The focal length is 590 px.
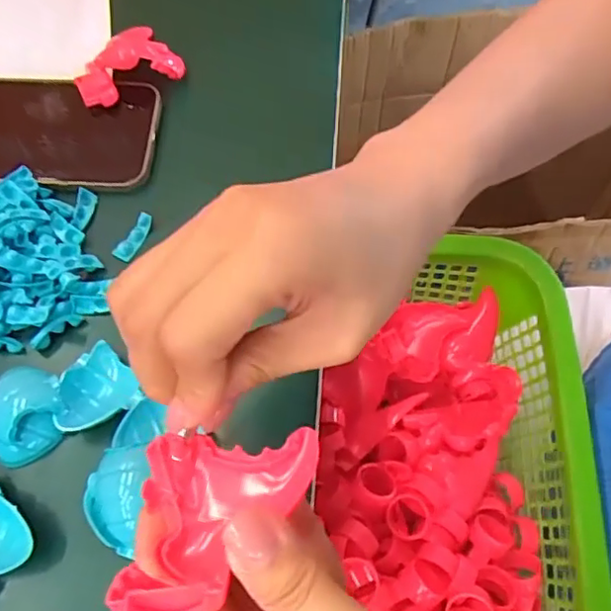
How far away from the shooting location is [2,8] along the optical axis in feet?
1.355

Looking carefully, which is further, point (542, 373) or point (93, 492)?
point (542, 373)

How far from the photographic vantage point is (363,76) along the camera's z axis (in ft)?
2.614

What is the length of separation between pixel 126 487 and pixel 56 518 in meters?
0.058

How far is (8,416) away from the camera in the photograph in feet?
0.910

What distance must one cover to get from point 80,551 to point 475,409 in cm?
25.7

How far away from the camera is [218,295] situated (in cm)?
16.4

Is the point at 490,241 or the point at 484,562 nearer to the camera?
the point at 484,562

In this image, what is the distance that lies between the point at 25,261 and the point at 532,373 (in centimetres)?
31.1

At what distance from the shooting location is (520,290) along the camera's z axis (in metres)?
0.383

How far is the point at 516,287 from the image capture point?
38.5 cm

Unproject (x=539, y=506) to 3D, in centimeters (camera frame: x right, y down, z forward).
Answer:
(14.3, 12.3, 35.9)

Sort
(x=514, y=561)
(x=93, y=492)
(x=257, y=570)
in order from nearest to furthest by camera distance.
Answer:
(x=257, y=570) < (x=93, y=492) < (x=514, y=561)

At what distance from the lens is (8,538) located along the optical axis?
0.261m

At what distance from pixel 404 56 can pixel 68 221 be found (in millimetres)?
561

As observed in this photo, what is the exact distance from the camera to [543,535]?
13.90 inches

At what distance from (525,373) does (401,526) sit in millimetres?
130

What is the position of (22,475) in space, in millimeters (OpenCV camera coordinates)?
(-143, 85, 295)

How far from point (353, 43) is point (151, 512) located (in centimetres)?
66.9

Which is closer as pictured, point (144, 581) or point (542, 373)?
point (144, 581)

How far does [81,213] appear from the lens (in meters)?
0.341

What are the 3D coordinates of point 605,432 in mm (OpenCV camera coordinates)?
(177, 75, 346)

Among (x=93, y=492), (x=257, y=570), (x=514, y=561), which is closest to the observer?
(x=257, y=570)
